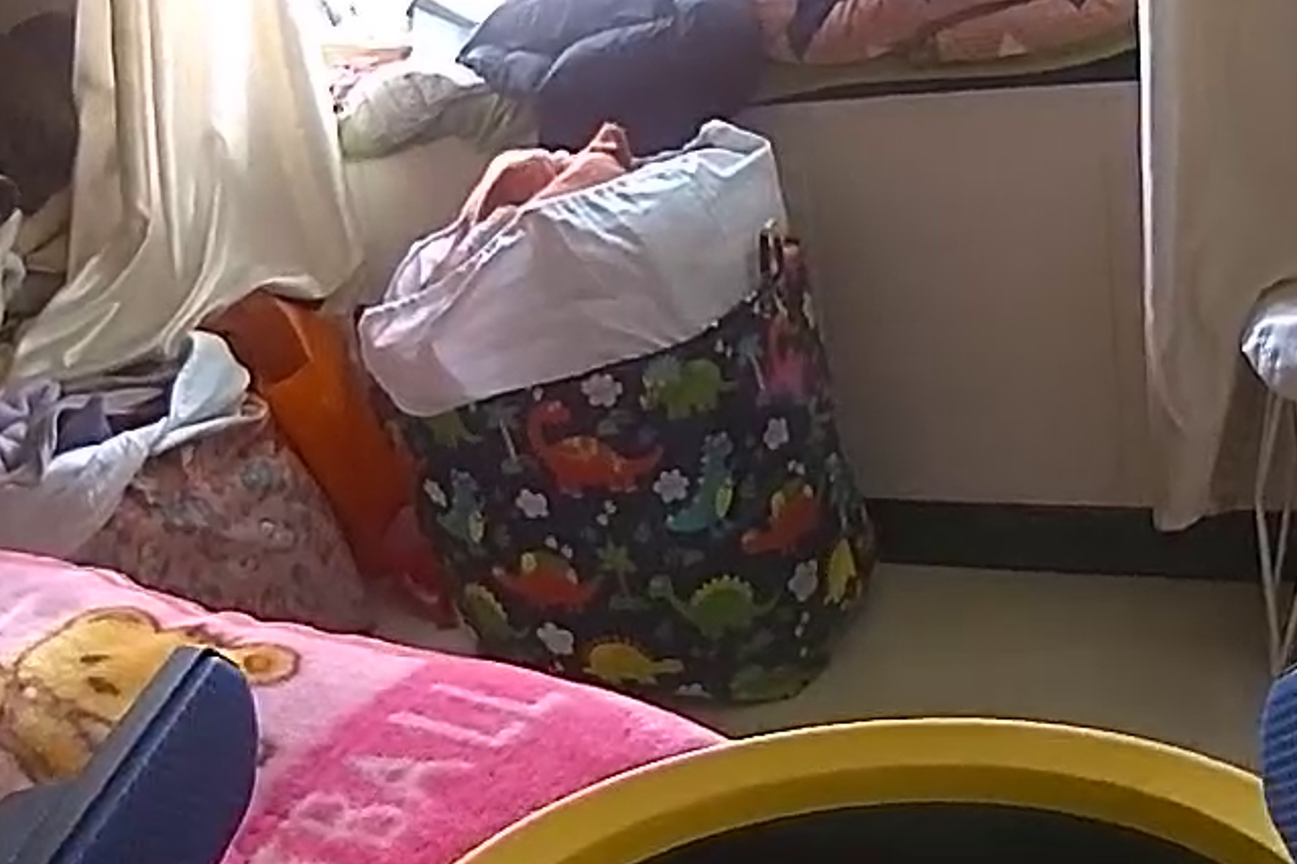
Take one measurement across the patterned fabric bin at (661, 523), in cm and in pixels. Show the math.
Real span ≈ 50.4 cm
Edge pixels: (467, 618), (840, 438)
Span in the image = √((840 - 467)² + (618 - 438)²) = 414 px
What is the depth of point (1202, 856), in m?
0.32
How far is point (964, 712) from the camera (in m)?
1.33
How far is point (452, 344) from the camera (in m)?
1.29
